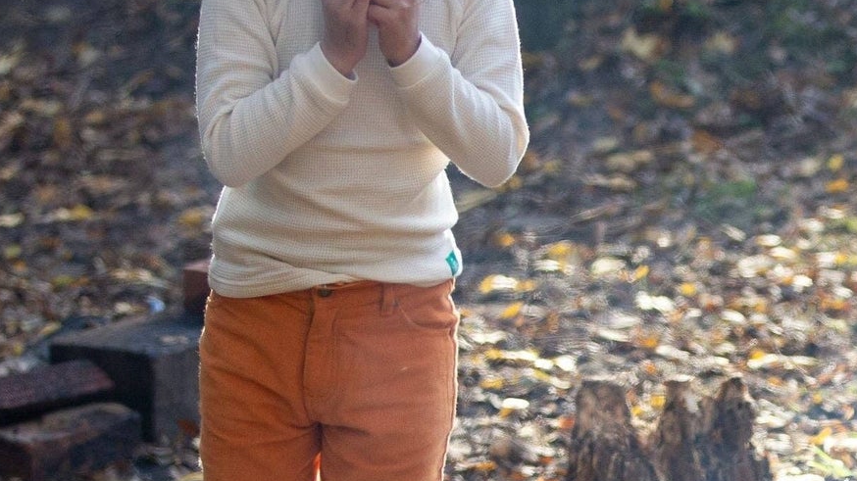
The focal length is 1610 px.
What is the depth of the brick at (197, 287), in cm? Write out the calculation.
Edge pixels: (196, 260), (195, 316)
Physical size ≈ 20.4 cm
Apparent size = √((196 - 195)² + (316 - 260)²) = 56 px
Depth = focal length · physical size / apparent size = 1610 · 20.4 / 56 = 586.5 cm
